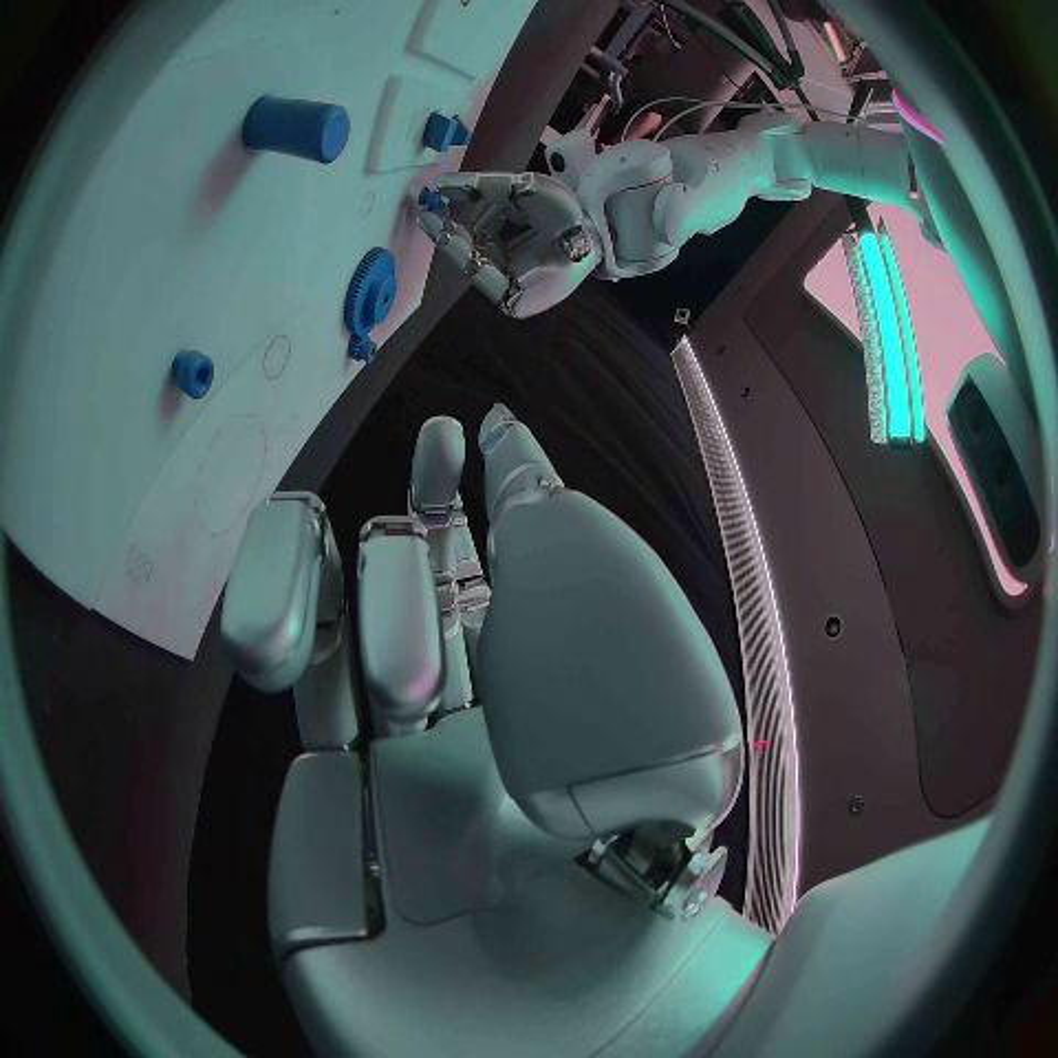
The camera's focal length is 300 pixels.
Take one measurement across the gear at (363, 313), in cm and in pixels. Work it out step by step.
Actual span ~ 7.6 cm
Edges: (348, 352), (387, 252)
Span in the image = sqrt((387 - 348)**2 + (352 - 252)**2) = 107 px
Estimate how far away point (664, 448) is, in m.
1.563
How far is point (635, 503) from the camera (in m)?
1.151
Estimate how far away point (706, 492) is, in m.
1.767
